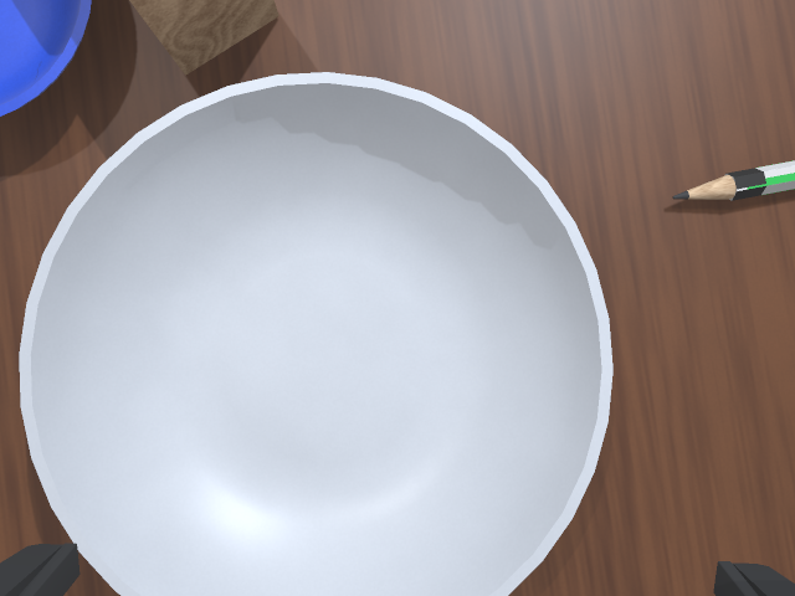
1. How deep is the bowl at (x=316, y=350) relative to the fingertips, in the gripper's pointing direction? Tell me briefly.
Around 9.2 centimetres forward.
2. Tell me whether the bowl at (x=316, y=350) sits left of the fingers.
yes
3. If I'm the end effector, what's the offset to the spot at pixel (x=66, y=242) from my fingertips? Reply in plain English.
8.7 centimetres to the left, 4.5 centimetres up and 7.0 centimetres forward to reach the spot at pixel (x=66, y=242).
